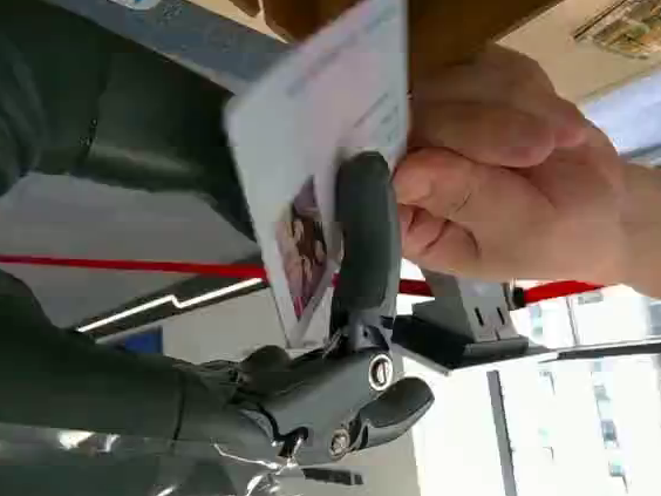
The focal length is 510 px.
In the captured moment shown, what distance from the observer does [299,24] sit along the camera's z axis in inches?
7.93

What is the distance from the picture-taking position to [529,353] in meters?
1.244

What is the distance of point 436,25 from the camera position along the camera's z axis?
7.40 inches

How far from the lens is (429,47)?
0.624 feet
